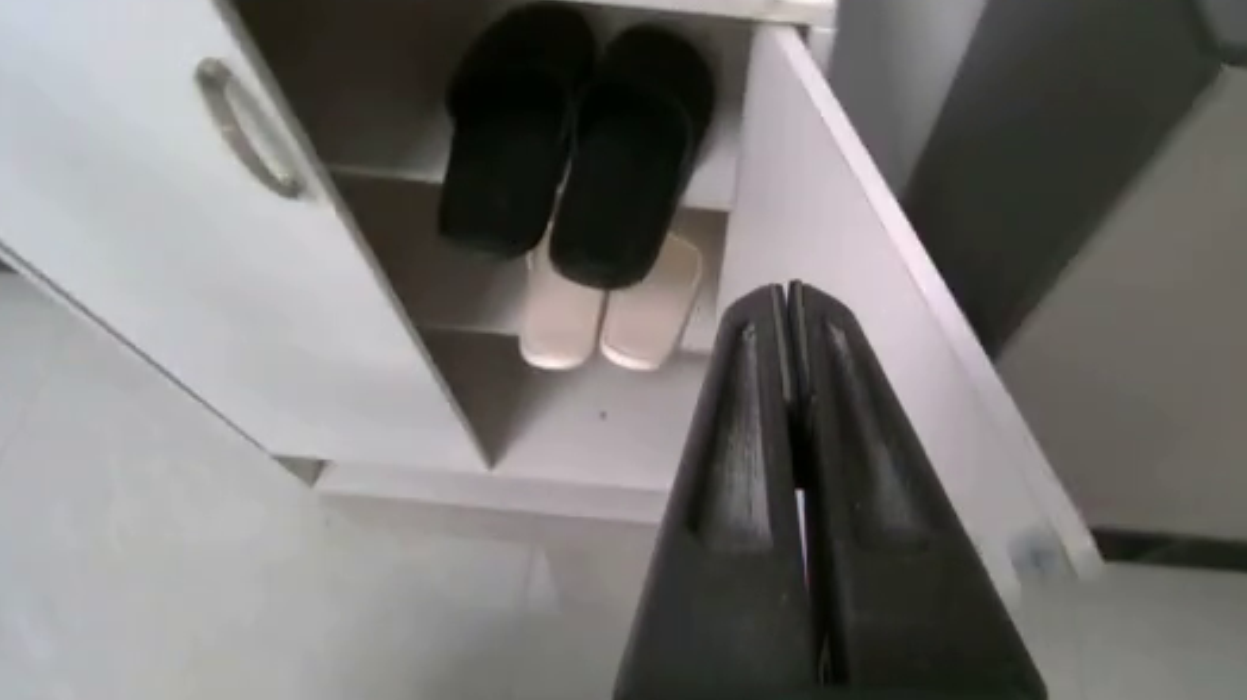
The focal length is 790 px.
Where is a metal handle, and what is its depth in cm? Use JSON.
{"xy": [215, 77], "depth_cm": 41.9}
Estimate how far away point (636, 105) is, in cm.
60.9
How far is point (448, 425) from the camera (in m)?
0.854
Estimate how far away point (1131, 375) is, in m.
0.647
